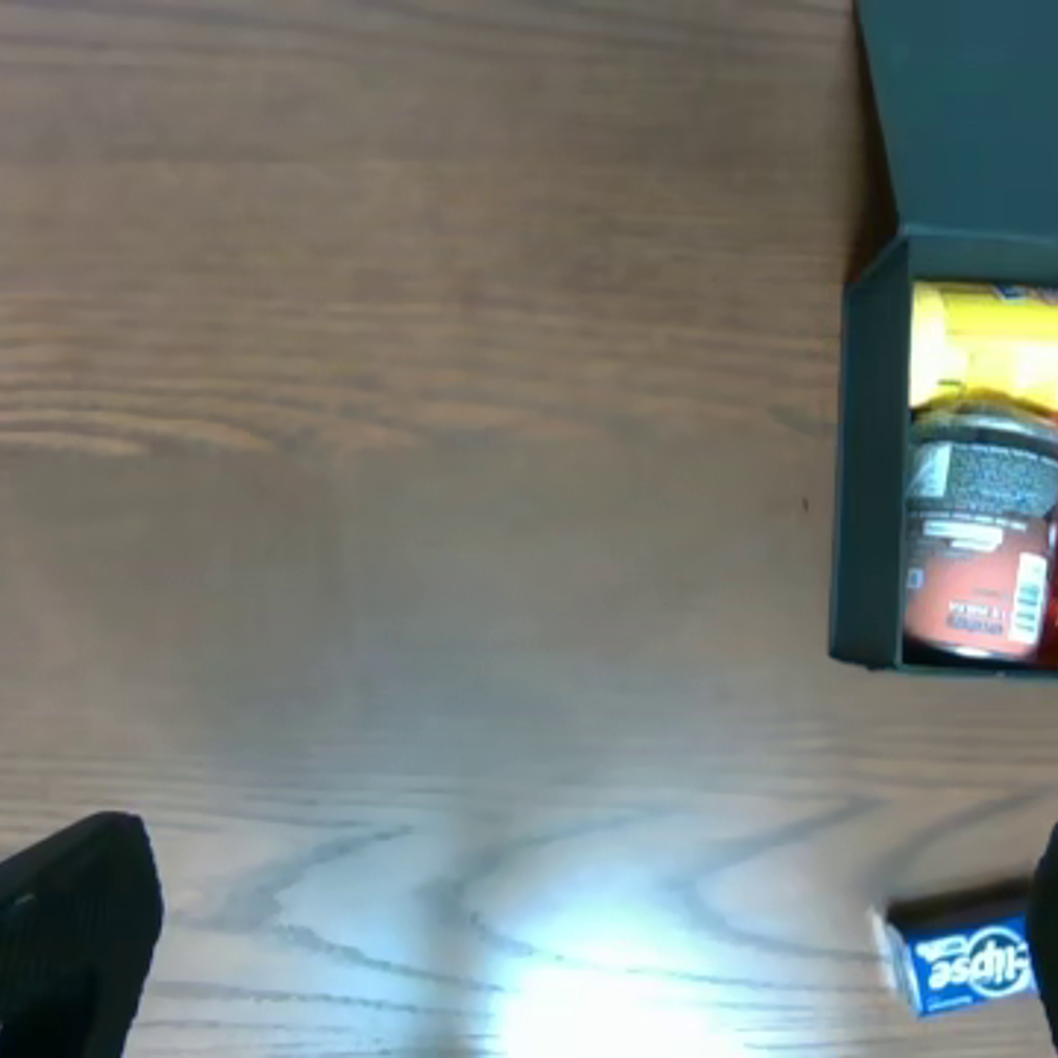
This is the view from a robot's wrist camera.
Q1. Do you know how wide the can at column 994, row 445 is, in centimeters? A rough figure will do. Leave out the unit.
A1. 6

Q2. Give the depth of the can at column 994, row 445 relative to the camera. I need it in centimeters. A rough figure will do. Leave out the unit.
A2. 40

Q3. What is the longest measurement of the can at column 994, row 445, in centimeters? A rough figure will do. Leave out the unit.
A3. 11

